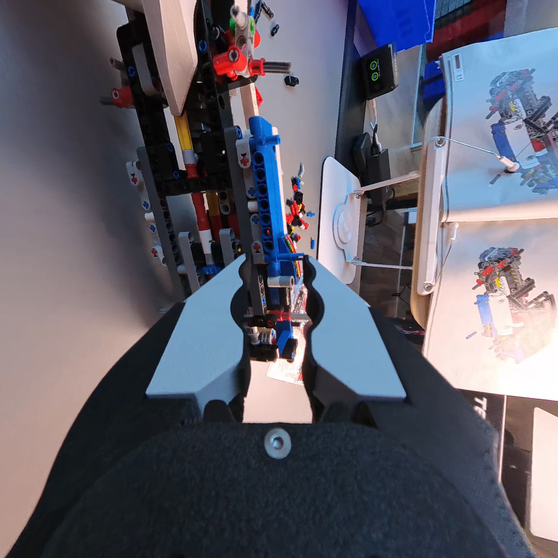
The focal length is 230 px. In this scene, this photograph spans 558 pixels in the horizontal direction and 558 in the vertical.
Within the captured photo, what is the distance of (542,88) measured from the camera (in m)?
0.28

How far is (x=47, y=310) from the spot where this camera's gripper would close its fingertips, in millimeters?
156

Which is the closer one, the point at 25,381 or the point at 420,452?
the point at 420,452

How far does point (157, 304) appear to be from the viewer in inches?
8.18

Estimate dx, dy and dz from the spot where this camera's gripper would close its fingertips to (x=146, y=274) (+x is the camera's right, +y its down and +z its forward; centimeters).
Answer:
(-11.3, 1.1, 4.6)

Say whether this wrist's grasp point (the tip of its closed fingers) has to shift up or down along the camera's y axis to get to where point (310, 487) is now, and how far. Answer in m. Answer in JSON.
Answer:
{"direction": "down", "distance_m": 0.053}

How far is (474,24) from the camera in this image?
3286 mm

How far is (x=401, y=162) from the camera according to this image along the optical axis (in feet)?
10.29

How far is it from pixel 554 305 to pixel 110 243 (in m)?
0.50

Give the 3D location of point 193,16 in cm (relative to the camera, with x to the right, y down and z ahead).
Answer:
(-4.1, -12.6, 11.2)

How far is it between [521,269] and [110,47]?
477 mm

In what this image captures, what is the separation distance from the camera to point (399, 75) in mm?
2759

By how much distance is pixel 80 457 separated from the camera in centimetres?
5.1

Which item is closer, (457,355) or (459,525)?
(459,525)

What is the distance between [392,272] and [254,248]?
11.395 ft

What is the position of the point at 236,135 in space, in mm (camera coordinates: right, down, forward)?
(-23, -79, 129)

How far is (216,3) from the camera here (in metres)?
0.13

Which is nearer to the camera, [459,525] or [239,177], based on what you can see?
[459,525]

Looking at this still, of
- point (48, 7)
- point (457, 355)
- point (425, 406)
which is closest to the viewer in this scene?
point (425, 406)

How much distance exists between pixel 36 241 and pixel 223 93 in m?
0.15

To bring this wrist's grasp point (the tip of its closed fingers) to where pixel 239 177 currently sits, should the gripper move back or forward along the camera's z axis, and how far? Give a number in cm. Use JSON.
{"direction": "back", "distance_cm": 1.8}

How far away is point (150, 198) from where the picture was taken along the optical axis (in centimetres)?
15.6

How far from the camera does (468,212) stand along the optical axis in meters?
0.30

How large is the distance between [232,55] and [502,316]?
0.41 m

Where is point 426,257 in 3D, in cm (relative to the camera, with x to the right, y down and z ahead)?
(20.3, -3.0, 32.2)

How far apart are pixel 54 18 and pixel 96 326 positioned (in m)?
0.20

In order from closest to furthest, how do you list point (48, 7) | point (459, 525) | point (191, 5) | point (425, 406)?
1. point (459, 525)
2. point (425, 406)
3. point (191, 5)
4. point (48, 7)
